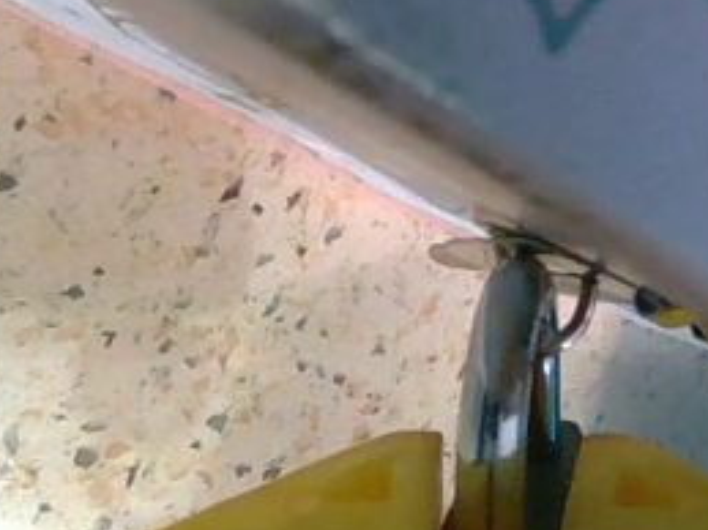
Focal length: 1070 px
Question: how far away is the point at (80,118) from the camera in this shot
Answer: ~10.8 cm

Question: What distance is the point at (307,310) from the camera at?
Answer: ~13.6 cm

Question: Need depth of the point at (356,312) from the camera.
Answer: ~14.1 cm

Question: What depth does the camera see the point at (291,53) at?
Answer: ~4.6 cm

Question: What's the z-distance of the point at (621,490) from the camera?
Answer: ~8.1 cm

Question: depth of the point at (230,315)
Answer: ~12.8 cm

